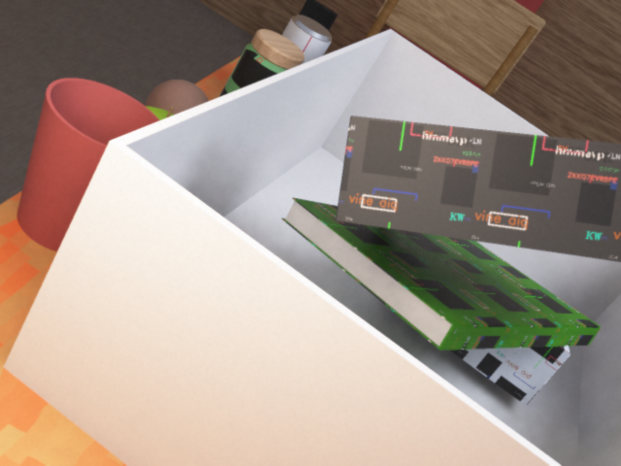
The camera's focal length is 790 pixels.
[request] Give me the range from the camera to the spot at pixel <5, 75>. In centimeters, please.
[reply] Around 222.4 cm.
[request] Give me the range from the camera to the book near <443, 284>. In centimeters, please.
[reply] Around 56.5 cm.
[request] Range to the cup near <72, 151> in centimeters?
[reply] Around 52.4 cm.
[request] What's the z-distance of the box near <518, 190> from the camera in centimeters?
[reply] Around 45.4 cm.
[request] Which is farther away in this picture, the spot at pixel <398, 256> or the spot at pixel <461, 23>?
[reply] The spot at pixel <461, 23>.
[request] Distance of the spot at pixel <442, 246> from the lens in centimeters?
[reply] Around 67.4 cm.
